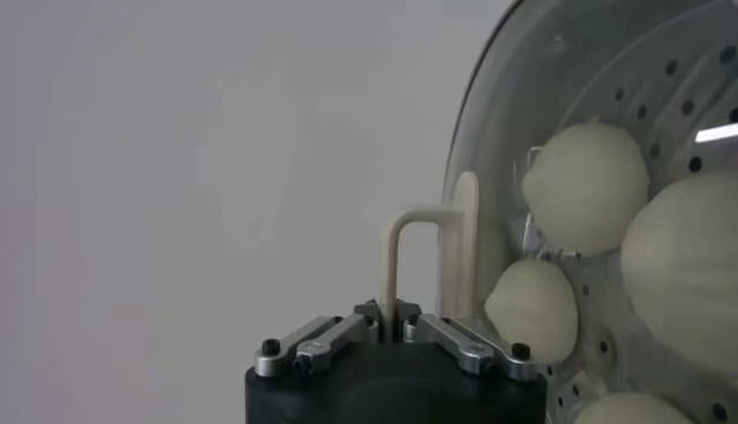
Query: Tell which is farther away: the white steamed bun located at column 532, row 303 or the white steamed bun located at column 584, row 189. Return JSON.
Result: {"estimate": "white steamed bun located at column 532, row 303"}
